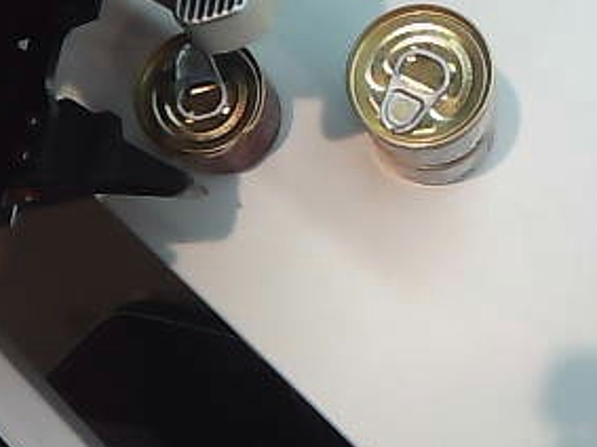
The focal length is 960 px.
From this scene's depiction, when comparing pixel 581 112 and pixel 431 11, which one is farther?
pixel 581 112

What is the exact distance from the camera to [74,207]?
46.1 centimetres

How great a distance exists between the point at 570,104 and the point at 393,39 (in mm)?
100

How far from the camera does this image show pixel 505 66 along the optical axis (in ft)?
1.35

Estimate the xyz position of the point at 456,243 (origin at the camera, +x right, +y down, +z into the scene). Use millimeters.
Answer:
(67, 9, 404)

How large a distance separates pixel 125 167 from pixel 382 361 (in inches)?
5.34

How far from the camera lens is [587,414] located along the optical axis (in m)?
0.38

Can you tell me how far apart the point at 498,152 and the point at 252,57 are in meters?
0.11

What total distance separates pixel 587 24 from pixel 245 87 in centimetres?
15.1

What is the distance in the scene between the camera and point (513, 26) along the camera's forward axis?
41.4 cm

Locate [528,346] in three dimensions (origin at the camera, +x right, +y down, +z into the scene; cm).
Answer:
(9.5, 5.1, 39.1)

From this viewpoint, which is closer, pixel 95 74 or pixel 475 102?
pixel 475 102

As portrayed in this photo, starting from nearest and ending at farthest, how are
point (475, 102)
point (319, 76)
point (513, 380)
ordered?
point (475, 102) → point (513, 380) → point (319, 76)

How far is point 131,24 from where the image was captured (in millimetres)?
449

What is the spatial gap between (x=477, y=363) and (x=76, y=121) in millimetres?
188

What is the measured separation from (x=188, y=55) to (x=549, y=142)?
0.16 meters

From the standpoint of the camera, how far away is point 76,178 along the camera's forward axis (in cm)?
31.4

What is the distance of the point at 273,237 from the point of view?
42.0cm

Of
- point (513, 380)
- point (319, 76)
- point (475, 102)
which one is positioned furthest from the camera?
point (319, 76)

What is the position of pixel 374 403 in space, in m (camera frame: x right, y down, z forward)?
(0.032, 0.075, 0.400)

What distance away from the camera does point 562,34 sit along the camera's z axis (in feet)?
1.34

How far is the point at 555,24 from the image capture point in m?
0.41
